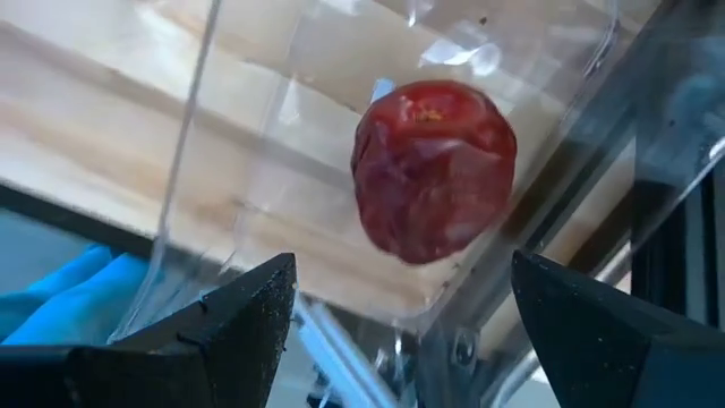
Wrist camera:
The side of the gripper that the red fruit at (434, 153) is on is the right.
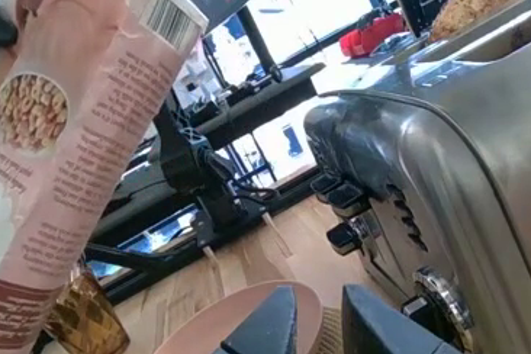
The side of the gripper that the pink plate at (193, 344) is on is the left.
